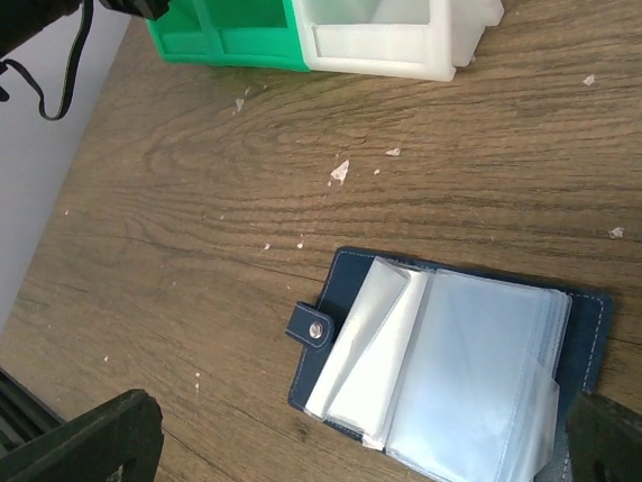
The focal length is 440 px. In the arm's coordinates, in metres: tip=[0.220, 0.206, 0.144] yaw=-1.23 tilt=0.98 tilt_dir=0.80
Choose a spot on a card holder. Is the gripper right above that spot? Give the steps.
Card holder: pixel (587, 325)
Spot straight below the gripper: (514, 431)
Error right in the picture ≈ 0.034 m
Error up in the picture ≈ 0.042 m
Picture right, in the arm's axes = (cos(yaw), sin(yaw)) = (cos(-1.23), sin(-1.23)) = (0.334, -0.942)
Picture up, in the arm's axes = (-sin(yaw), cos(yaw)) = (0.942, 0.334)
Move = error right · picture right + error up · picture up = 0.034 · (0.334, -0.942) + 0.042 · (0.942, 0.334) = (0.051, -0.018) m
Target = tip + move = (0.220, 0.206) + (0.051, -0.018) = (0.271, 0.188) m
Distance to move = √(0.051² + (-0.018)²) = 0.054 m
Lined up (within 0.02 m)? 0.054 ≥ 0.02, so no
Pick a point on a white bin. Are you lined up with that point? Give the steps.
White bin: pixel (420, 35)
Spot straight below the gripper: (514, 431)
Error right in the picture ≈ -0.014 m
Error up in the picture ≈ 0.203 m
Picture right, in the arm's axes = (cos(yaw), sin(yaw)) = (cos(-1.23), sin(-1.23)) = (0.334, -0.942)
Picture up, in the arm's axes = (-sin(yaw), cos(yaw)) = (0.942, 0.334)
Move = error right · picture right + error up · picture up = -0.014 · (0.334, -0.942) + 0.203 · (0.942, 0.334) = (0.187, 0.081) m
Target = tip + move = (0.220, 0.206) + (0.187, 0.081) = (0.407, 0.287) m
Distance to move = √(0.187² + 0.081²) = 0.204 m
Lined up (within 0.02 m)? 0.204 ≥ 0.02, so no
